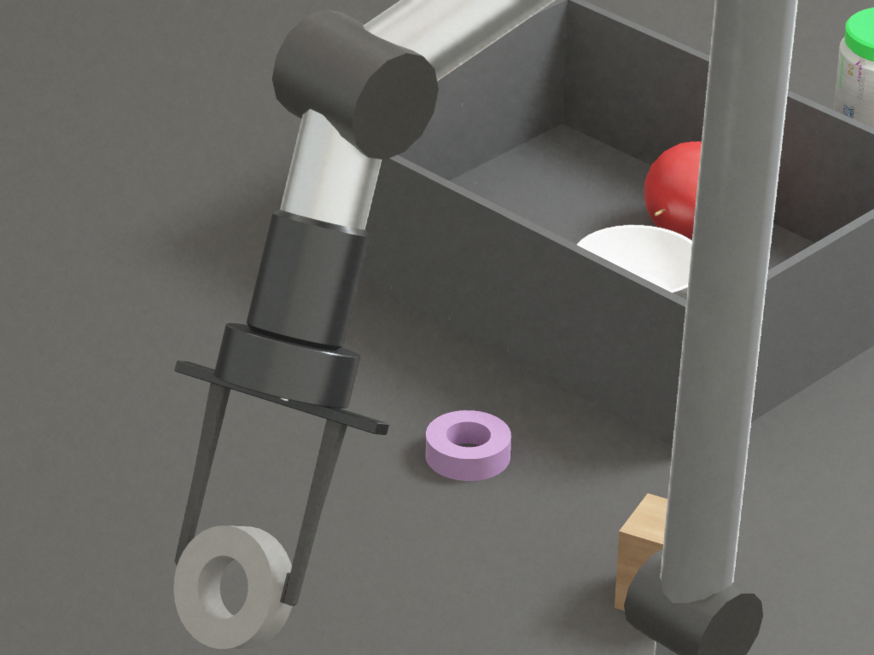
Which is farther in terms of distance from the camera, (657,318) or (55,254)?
(55,254)

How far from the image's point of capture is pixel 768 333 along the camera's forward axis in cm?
226.0

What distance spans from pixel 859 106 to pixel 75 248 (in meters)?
0.631

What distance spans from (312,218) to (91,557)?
635 mm

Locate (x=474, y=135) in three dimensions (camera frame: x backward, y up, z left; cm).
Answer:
(-257.2, 15.7, -3.1)

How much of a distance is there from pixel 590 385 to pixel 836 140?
30.5 centimetres

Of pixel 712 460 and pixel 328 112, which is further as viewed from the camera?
pixel 712 460

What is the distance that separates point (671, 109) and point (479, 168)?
166mm

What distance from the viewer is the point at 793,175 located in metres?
2.487

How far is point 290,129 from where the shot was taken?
8.678 ft

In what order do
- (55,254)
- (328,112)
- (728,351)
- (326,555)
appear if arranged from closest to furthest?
(328,112), (728,351), (326,555), (55,254)

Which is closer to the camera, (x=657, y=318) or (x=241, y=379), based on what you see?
(x=241, y=379)

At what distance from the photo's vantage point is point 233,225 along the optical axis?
2.512m

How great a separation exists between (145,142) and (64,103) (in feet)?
0.320

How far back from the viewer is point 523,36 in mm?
2568

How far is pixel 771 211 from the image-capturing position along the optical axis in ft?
5.739

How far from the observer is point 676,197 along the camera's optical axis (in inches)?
96.34

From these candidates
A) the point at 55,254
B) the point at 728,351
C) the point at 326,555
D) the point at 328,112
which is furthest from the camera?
the point at 55,254

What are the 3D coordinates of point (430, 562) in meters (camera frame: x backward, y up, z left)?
(-2.143, -0.160, 0.004)

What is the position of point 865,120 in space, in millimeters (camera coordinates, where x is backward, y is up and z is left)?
(-2507, 165, -341)

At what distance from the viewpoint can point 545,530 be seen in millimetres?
2175

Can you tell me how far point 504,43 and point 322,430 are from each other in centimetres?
43.6

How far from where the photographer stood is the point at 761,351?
226.2 cm
